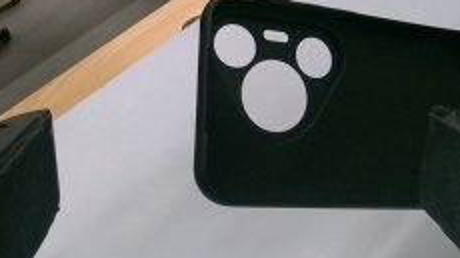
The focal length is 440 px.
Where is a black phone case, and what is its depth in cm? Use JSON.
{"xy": [339, 161], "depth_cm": 17.0}
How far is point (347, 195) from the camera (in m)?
0.168
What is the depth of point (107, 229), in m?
0.341
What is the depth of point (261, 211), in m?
0.319
